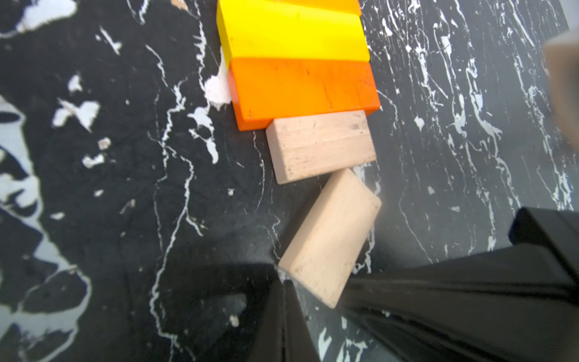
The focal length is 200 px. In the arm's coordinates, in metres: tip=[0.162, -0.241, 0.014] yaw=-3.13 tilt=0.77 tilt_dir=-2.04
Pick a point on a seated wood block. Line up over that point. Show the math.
Seated wood block: at (320, 146)
Going straight down, the gripper lands at: (278, 287)
Error right in the image ~ 0.016 m
Error up in the image ~ 0.066 m
Image right, in the arm's axes = (cos(yaw), sin(yaw)) = (cos(-3.13), sin(-3.13)) = (-1.000, -0.012)
Image up, in the arm's axes = (-sin(yaw), cos(yaw)) = (0.012, -1.000)
Move = error right * image right + error up * image up = 0.016 * (-1.000, -0.012) + 0.066 * (0.012, -1.000) = (-0.015, -0.066) m
Goal = tip + move = (0.162, -0.241) + (-0.015, -0.066) = (0.147, -0.307) m
Distance to move = sqrt((-0.015)**2 + (-0.066)**2) = 0.068 m
Lined up before the move (within 0.02 m)? 0.068 >= 0.02, so no
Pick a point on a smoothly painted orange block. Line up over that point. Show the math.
Smoothly painted orange block: at (304, 89)
Going straight down, the gripper lands at: (278, 287)
Error right in the image ~ 0.006 m
Error up in the image ~ 0.092 m
Image right, in the arm's axes = (cos(yaw), sin(yaw)) = (cos(-3.13), sin(-3.13)) = (-1.000, -0.012)
Image up, in the arm's axes = (-sin(yaw), cos(yaw)) = (0.012, -1.000)
Move = error right * image right + error up * image up = 0.006 * (-1.000, -0.012) + 0.092 * (0.012, -1.000) = (-0.005, -0.092) m
Goal = tip + move = (0.162, -0.241) + (-0.005, -0.092) = (0.157, -0.333) m
Distance to move = sqrt((-0.005)**2 + (-0.092)**2) = 0.092 m
Lined up before the move (within 0.02 m)? 0.092 >= 0.02, so no
